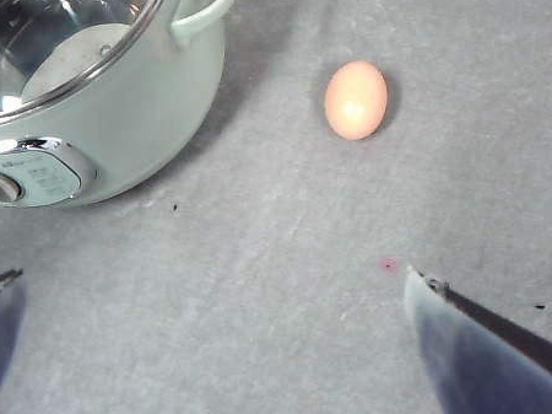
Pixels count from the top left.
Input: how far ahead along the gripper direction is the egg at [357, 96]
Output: Something like 25.8 cm.
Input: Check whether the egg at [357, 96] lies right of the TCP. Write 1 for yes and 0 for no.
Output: 1
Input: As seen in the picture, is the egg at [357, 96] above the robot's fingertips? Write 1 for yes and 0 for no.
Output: 1.
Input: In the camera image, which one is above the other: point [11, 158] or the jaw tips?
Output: Point [11, 158] appears above the jaw tips in the camera image.
